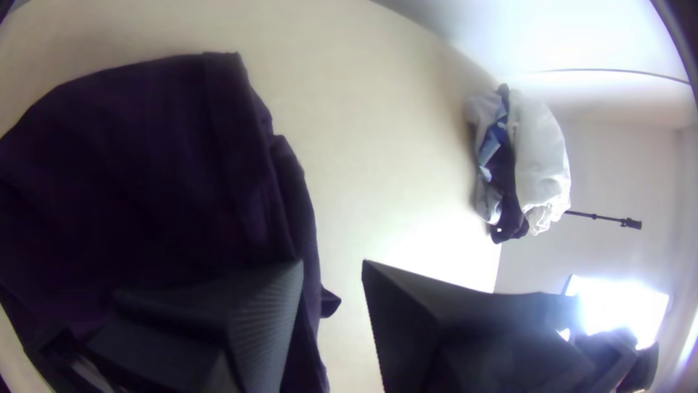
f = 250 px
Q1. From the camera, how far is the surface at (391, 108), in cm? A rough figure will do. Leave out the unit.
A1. 29

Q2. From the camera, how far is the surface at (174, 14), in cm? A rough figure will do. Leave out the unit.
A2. 14

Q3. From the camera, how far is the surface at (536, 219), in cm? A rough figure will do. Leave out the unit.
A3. 38

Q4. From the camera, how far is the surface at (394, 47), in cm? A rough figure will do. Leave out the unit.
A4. 28

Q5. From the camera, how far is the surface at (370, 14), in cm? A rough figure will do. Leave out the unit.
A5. 26

